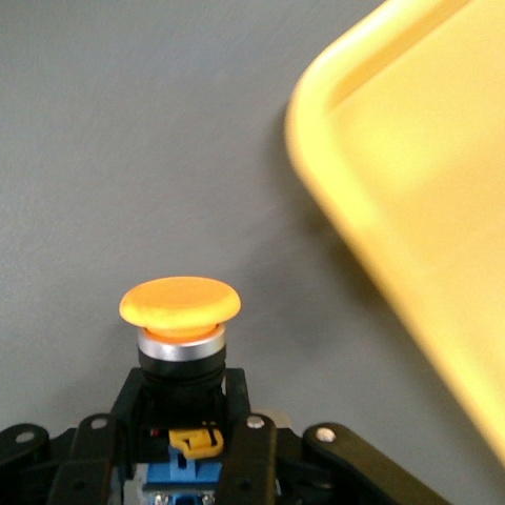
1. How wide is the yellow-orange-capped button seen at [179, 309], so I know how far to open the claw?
approx. 38 mm
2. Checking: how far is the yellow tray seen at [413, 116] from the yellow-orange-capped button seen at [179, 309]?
approx. 164 mm
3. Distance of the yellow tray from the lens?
approx. 205 mm
